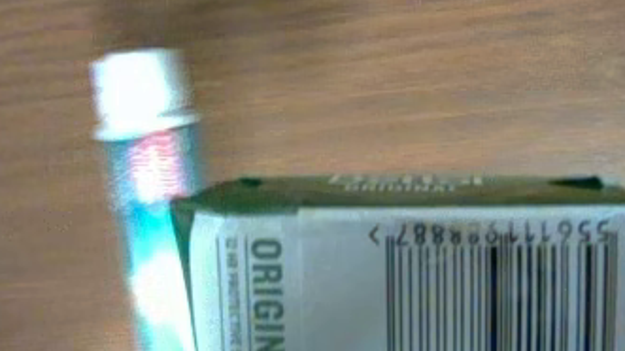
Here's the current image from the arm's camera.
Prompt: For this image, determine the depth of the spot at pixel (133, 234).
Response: about 204 mm

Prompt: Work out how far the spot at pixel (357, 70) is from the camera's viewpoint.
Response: about 197 mm

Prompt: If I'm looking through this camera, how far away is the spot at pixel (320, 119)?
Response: about 204 mm

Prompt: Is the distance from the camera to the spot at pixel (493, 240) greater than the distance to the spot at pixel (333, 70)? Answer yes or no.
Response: no

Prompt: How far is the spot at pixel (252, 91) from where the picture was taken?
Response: about 206 mm

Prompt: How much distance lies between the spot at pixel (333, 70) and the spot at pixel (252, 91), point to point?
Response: about 28 mm

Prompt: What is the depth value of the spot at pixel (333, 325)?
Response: about 68 mm

